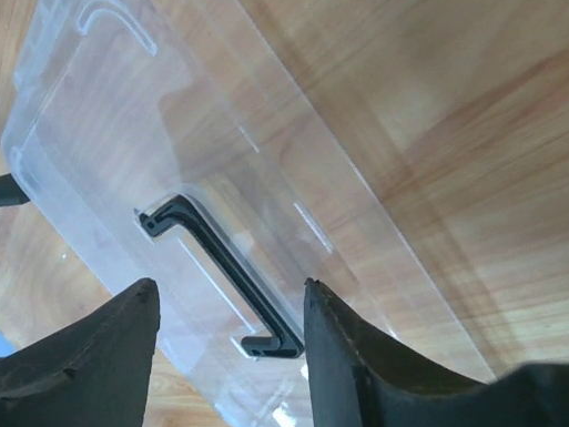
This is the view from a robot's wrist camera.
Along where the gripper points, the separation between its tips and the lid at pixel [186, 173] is sixty-two millimetres.
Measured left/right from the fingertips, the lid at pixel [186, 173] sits nineteen millimetres left.
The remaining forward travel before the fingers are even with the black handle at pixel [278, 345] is thirteen millimetres.
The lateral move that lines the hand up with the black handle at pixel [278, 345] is twenty millimetres right.
